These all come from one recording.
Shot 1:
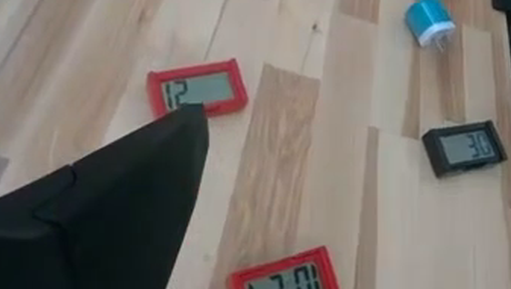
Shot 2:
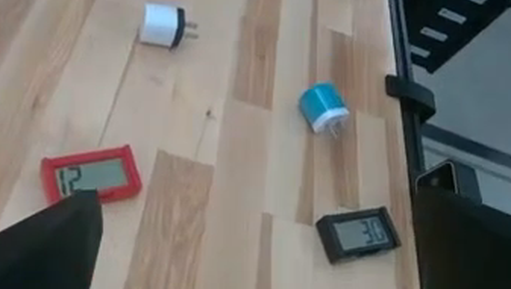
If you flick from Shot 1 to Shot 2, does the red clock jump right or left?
Left.
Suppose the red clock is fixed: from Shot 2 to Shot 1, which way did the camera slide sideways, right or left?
Left.
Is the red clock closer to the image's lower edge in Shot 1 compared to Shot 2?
No.
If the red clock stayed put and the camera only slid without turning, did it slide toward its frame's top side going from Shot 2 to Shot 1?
No.
